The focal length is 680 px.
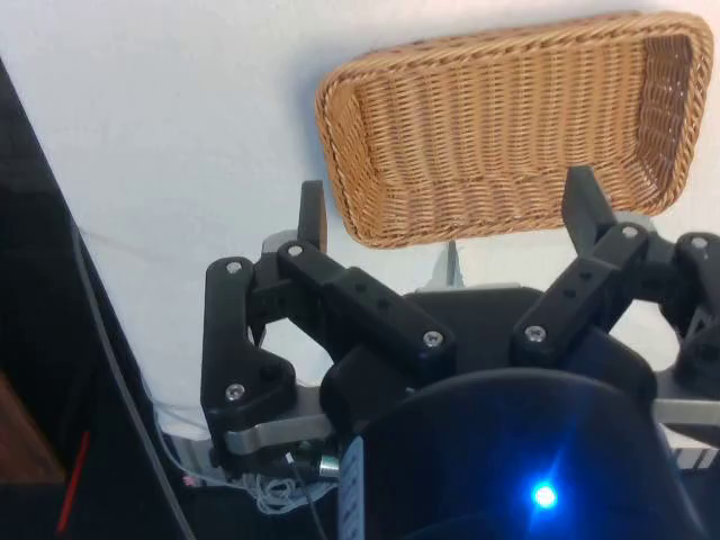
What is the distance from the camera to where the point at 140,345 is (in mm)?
827

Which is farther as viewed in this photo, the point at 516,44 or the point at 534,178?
the point at 534,178

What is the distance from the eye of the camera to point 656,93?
57.3cm

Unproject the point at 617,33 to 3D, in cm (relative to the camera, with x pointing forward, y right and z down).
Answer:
(49.3, 18.2, -17.8)

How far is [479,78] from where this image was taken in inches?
22.35

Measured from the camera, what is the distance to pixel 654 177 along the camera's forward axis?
0.612m

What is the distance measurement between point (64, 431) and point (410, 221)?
113.7cm

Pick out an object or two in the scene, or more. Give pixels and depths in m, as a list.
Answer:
- basket [506, 124]: 0.600 m

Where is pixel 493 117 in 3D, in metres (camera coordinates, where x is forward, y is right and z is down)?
(0.594, 0.113, -0.142)

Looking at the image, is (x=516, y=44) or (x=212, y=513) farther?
(x=212, y=513)

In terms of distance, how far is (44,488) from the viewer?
1416 millimetres

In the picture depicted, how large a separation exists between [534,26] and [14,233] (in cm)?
127.7

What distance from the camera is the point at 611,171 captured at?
632 millimetres

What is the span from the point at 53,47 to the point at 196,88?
11.5cm

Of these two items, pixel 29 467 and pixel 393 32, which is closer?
pixel 393 32

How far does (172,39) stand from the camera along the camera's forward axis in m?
0.555

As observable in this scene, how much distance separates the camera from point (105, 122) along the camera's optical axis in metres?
0.607

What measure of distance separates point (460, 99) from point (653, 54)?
15.5cm
